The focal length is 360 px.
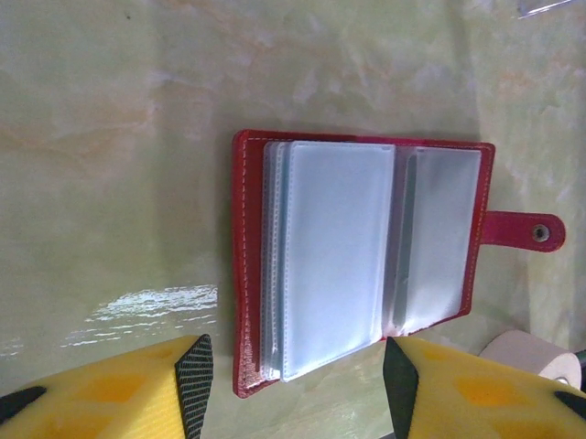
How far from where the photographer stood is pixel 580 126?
0.905ft

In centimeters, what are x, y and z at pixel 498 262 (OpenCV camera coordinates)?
(14.2, 3.0, 24.8)

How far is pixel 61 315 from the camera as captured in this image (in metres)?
0.109

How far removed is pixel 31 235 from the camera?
0.334ft

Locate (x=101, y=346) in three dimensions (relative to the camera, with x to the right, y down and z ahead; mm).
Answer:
(-63, 42, 117)

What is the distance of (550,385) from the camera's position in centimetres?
6.6

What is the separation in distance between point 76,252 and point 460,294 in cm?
19.3

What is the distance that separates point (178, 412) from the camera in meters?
0.074

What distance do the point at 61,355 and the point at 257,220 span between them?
0.248 feet

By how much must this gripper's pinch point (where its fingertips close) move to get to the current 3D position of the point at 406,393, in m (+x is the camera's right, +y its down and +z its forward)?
(0.024, 0.009, -0.016)

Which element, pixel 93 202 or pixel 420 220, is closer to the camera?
pixel 93 202

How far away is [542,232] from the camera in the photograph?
0.190 meters

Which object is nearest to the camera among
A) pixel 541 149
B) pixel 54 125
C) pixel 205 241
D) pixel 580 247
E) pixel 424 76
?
pixel 54 125

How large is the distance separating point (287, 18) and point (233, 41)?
0.079ft

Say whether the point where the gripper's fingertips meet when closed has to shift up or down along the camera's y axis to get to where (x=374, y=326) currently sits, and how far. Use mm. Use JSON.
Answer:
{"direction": "down", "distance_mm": 21}

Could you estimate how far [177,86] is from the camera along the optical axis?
0.378 ft

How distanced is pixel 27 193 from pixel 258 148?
2.75 inches

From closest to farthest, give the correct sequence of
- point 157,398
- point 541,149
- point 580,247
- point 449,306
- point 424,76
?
point 157,398 → point 424,76 → point 449,306 → point 541,149 → point 580,247

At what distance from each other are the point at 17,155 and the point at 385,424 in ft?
0.729

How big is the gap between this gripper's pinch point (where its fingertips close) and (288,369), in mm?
54

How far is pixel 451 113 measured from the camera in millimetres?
191

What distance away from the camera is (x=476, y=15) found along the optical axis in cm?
18.7

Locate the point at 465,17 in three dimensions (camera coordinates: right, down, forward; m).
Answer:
(0.089, -0.103, 0.183)

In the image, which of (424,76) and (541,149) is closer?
(424,76)

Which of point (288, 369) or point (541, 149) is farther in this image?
point (541, 149)

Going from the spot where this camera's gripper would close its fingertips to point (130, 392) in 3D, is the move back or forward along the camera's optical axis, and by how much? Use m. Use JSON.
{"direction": "back", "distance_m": 0.032}
